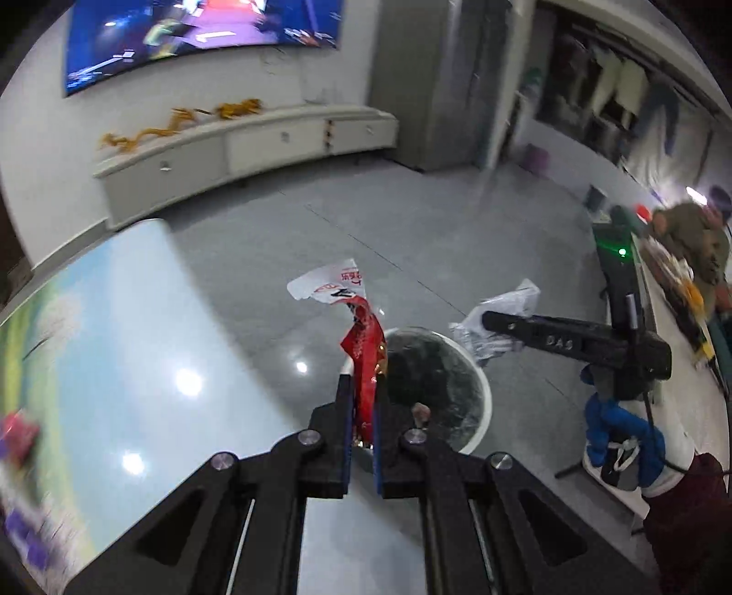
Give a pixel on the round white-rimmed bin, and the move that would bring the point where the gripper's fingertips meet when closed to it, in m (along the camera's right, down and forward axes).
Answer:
(485,403), offset (0.197, 0.117, 0.269)

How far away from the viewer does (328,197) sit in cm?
135.5

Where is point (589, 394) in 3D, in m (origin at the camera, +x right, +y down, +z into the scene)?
(0.808, 0.309, 0.722)

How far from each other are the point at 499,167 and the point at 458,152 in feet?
3.14

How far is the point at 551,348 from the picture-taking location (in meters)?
0.16

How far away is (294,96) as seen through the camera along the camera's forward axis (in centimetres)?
131.7

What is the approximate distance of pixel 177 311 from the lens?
0.21 metres

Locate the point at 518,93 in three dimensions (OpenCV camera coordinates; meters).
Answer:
(1.736, -2.395, 2.067)

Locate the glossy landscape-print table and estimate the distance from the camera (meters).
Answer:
[137, 343], 0.184 meters

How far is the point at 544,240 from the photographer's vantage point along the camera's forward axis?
1.44 m

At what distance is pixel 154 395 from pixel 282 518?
0.18 m

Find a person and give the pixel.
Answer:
(696, 238)

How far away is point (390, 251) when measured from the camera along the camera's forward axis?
3.574 feet

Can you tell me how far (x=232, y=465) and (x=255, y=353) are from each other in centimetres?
69.2

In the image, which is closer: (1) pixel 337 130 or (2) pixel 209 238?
(2) pixel 209 238

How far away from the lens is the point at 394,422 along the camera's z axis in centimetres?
9.0

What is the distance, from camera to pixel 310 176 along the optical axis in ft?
5.00

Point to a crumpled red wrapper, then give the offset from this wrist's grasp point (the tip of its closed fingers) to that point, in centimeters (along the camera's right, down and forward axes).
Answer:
(364,339), offset (0.1, -2.0, -0.2)

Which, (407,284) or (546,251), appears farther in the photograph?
(546,251)

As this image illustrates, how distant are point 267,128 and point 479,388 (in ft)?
4.60

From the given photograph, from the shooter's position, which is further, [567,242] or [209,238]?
[567,242]
